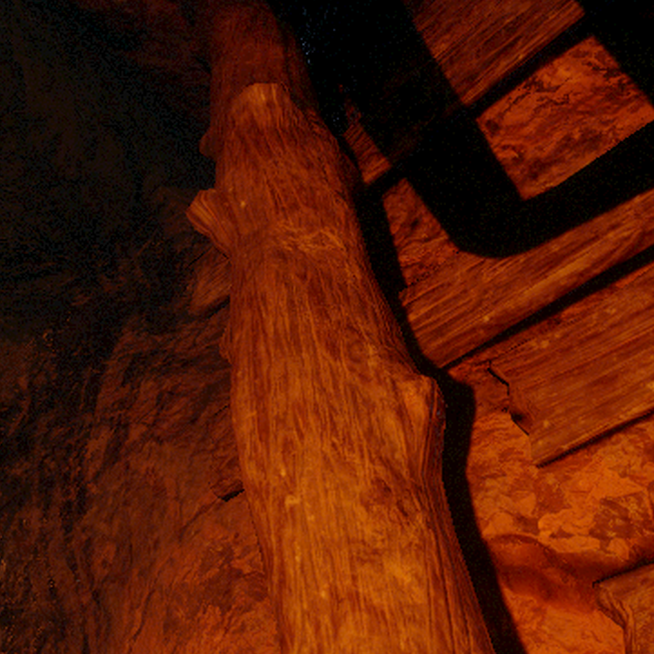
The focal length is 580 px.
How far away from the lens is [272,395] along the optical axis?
1.04m

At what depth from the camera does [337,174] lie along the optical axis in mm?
1514

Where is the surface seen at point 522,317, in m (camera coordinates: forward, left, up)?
(1.25, -0.43, 0.02)

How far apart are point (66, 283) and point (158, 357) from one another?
3.24ft

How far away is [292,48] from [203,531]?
1607 millimetres

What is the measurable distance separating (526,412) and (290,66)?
137cm

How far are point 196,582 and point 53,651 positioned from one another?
974 millimetres

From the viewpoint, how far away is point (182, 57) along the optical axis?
10.2ft

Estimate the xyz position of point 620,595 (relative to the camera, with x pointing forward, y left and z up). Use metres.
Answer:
(0.86, -0.48, -0.43)

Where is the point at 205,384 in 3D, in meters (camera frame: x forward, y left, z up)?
(2.40, 0.48, -0.25)

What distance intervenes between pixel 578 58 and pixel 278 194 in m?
0.97

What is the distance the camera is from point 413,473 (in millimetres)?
969

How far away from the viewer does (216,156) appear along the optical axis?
1.77m

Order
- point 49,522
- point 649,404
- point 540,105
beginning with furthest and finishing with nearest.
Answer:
point 49,522, point 540,105, point 649,404

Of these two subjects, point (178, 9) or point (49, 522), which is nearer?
point (49, 522)

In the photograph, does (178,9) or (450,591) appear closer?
(450,591)

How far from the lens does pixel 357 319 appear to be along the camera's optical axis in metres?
1.15

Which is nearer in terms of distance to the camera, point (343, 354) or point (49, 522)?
point (343, 354)

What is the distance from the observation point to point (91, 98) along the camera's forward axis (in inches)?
131

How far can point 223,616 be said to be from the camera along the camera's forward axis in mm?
1627

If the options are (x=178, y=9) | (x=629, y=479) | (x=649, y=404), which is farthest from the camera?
(x=178, y=9)

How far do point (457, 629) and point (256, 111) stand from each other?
1.30 meters

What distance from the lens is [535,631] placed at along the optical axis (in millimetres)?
953
